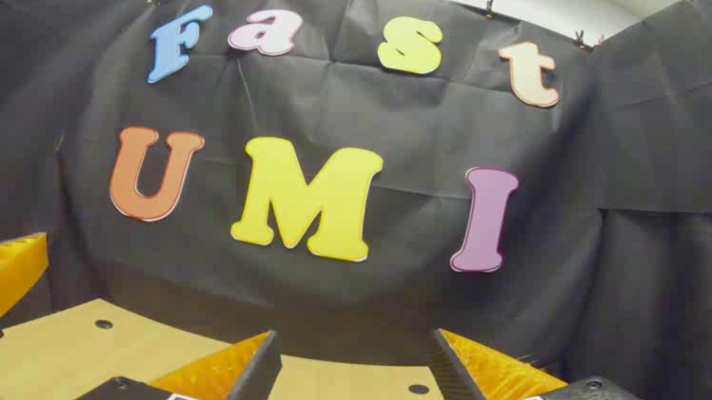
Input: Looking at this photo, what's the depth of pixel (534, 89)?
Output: 77.0 cm
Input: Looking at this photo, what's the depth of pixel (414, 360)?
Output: 73.7 cm
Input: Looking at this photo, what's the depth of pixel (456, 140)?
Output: 76.3 cm
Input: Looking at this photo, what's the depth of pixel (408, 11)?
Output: 81.5 cm
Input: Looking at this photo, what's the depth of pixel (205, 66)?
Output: 78.2 cm
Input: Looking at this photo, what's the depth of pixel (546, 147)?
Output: 74.2 cm
